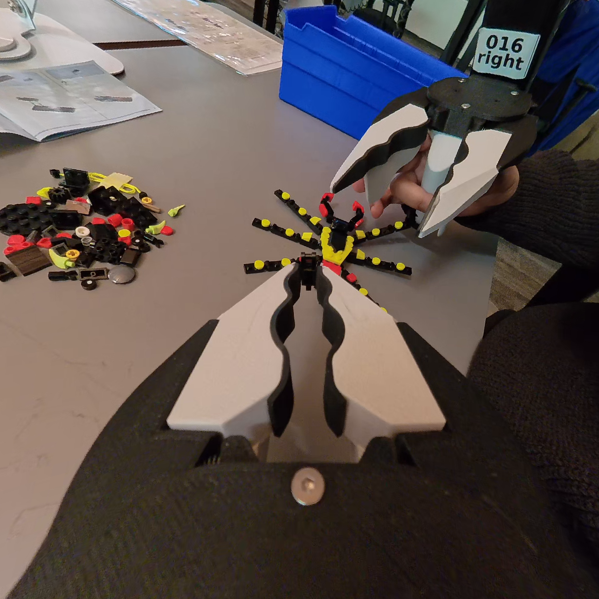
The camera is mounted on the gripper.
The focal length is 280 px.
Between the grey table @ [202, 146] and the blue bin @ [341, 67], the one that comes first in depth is the grey table.
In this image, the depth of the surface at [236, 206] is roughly 28cm.
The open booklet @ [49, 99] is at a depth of 29cm.
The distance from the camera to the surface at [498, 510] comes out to 5cm.
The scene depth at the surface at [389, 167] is 22cm.
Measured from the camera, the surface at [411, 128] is 19cm away.
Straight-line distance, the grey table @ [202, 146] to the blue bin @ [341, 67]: 23cm.
